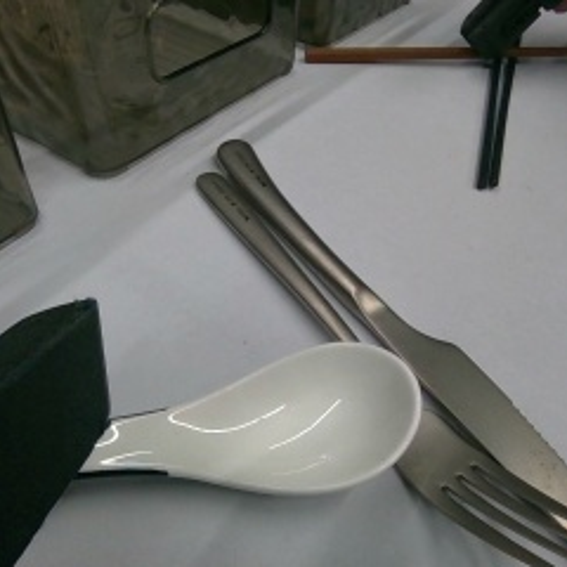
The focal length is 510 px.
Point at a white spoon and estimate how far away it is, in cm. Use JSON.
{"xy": [308, 426], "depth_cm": 14.2}
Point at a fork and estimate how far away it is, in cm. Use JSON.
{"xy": [450, 468], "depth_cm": 14.6}
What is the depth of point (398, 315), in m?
0.19
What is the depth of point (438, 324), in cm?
18.7
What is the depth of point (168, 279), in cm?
18.8
